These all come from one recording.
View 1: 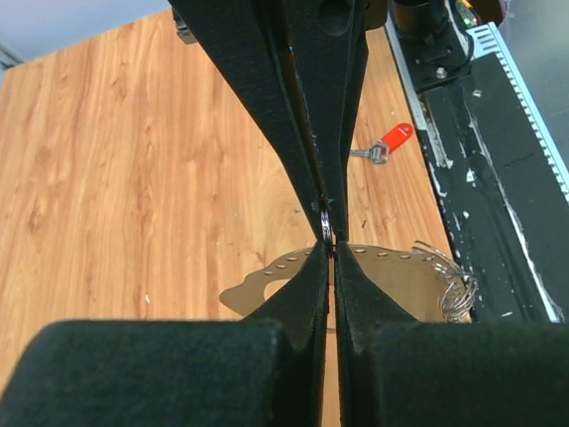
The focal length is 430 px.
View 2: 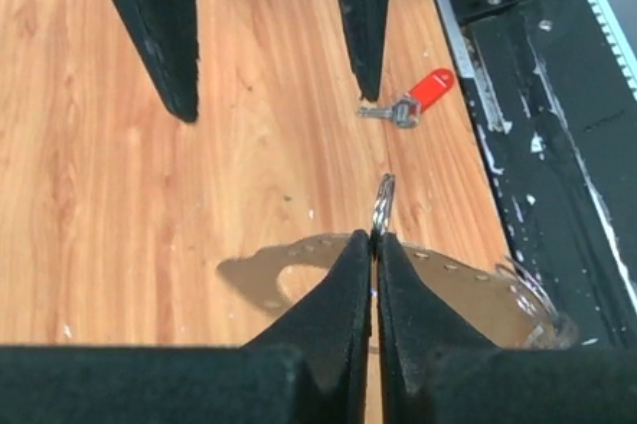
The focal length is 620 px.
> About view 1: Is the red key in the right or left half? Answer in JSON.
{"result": "right"}
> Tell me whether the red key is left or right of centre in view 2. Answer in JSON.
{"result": "right"}
